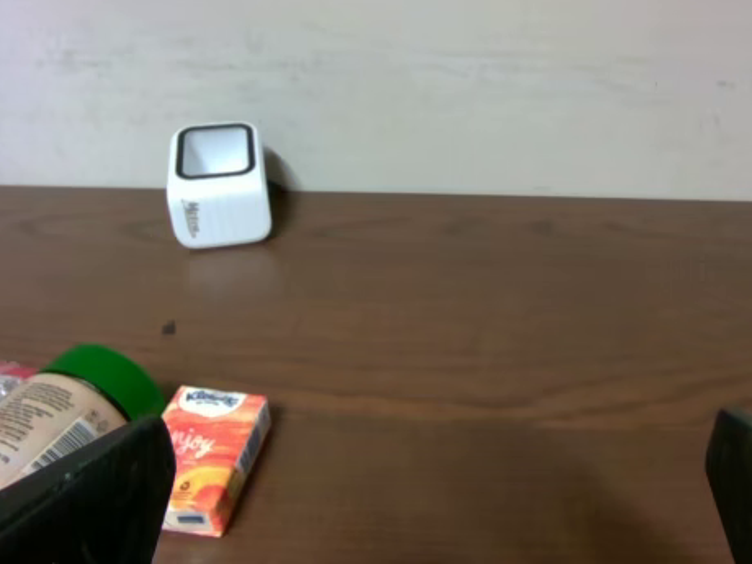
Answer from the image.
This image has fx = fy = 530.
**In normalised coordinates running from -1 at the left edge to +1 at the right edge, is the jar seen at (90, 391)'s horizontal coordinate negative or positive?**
negative

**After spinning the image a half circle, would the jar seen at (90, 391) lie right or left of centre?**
right

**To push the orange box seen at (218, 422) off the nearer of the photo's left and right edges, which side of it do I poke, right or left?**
right

